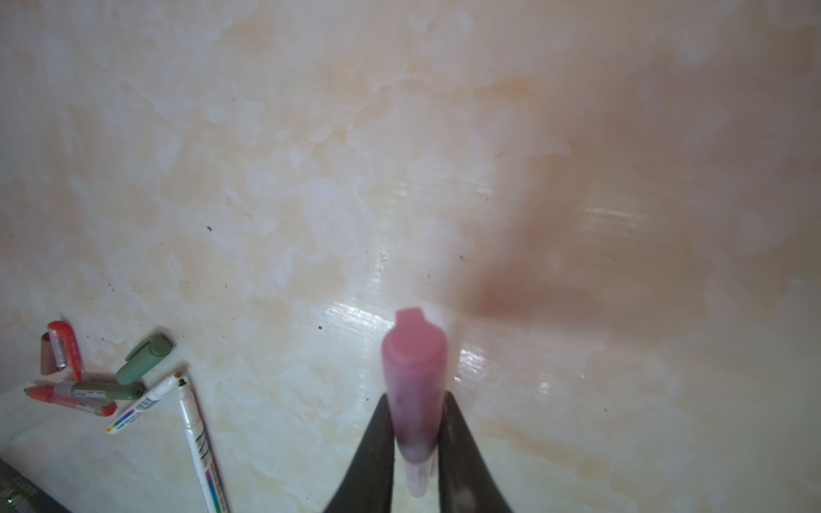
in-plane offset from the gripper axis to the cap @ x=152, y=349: left 16.3 cm, then down 4.9 cm
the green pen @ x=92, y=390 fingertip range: 28.7 cm
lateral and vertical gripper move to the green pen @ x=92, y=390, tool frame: left 24.9 cm, then down 10.9 cm
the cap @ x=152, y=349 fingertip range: 18.5 cm
